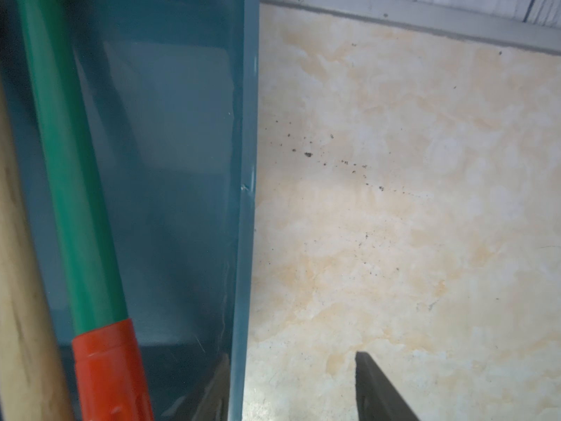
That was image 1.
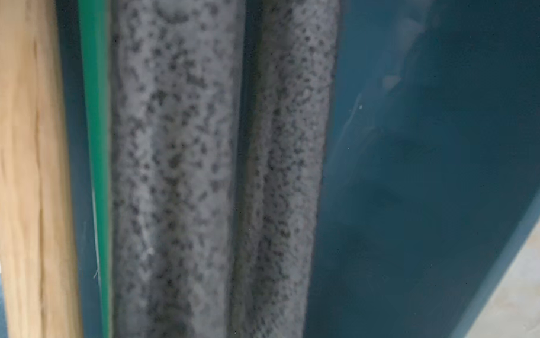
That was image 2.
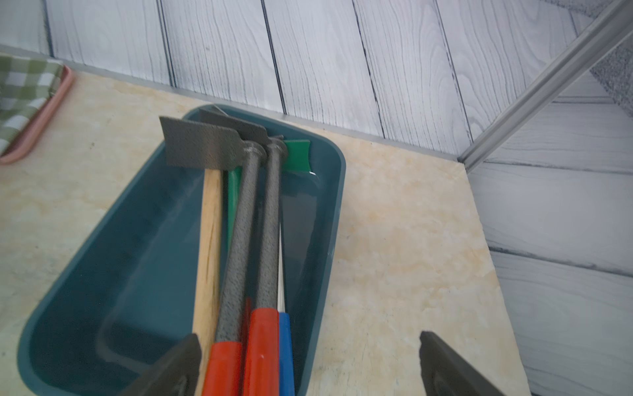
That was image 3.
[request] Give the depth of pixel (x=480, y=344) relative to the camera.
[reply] 31.6 cm.
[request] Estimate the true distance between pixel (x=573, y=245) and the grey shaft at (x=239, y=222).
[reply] 47.7 cm.
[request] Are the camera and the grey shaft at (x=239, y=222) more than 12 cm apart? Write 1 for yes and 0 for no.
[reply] 1
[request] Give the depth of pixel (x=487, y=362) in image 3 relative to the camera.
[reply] 30.7 cm.
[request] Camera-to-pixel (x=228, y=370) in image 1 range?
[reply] 8.4 cm.
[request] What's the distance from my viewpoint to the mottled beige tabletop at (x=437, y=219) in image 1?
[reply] 20.3 cm.
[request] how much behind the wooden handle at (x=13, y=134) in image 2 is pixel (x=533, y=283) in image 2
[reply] 19.9 cm.
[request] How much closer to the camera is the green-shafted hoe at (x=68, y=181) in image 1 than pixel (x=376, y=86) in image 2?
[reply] 6.7 cm.
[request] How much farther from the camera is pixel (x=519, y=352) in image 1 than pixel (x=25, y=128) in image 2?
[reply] 10.4 cm.
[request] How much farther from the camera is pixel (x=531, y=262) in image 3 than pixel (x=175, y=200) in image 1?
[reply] 18.5 cm.
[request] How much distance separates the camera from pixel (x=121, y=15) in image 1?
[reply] 18.8 cm.
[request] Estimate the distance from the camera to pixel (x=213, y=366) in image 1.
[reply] 8.4 cm.
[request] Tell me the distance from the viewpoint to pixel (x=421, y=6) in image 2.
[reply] 19.0 cm.
